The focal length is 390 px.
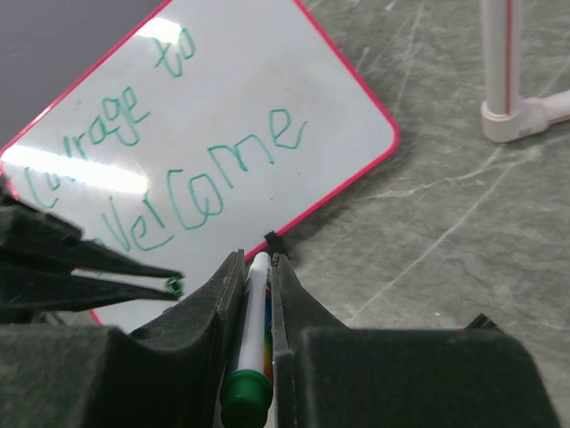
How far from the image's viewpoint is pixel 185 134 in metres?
0.444

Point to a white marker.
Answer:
(255, 329)

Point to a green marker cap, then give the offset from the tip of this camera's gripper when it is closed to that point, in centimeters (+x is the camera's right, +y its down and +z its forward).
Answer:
[174,285], offset (-6.5, 3.1, 11.1)

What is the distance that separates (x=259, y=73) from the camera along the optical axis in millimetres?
430

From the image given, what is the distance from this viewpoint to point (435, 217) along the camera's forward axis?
392 millimetres

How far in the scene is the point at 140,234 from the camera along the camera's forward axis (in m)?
0.455

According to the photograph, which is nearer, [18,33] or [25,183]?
[25,183]

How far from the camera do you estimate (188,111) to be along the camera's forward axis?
0.443m

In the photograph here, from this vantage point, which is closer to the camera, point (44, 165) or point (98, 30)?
point (44, 165)

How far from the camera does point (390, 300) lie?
37.8 cm

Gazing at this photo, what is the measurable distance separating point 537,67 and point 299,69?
0.815ft

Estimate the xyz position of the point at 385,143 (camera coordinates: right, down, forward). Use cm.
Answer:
(10.6, -7.5, 41.1)

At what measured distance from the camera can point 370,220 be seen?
0.421 m

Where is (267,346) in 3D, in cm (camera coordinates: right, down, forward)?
(-0.4, 3.2, 9.3)

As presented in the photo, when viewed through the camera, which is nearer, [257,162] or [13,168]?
[257,162]

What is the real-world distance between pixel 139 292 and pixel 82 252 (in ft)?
0.150

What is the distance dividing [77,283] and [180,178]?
0.237 meters

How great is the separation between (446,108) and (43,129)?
1.589 feet

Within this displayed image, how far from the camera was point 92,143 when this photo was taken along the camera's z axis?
46.2 centimetres
